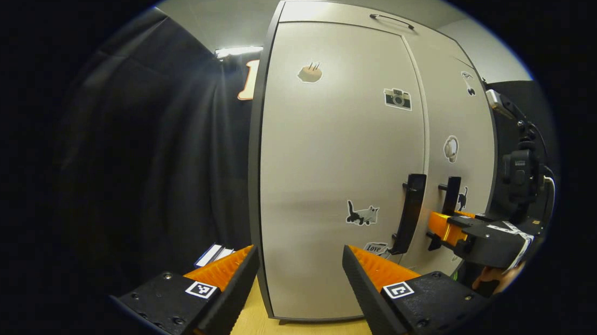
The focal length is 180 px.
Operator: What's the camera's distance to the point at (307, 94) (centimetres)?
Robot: 22.7 centimetres
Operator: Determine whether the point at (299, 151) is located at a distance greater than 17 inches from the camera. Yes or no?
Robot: no
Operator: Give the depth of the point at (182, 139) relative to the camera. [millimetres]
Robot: 737 millimetres
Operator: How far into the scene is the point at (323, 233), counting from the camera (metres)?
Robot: 0.241 metres
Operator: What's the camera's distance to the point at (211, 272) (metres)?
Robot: 0.086 metres
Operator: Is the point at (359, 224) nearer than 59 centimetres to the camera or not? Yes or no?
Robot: yes
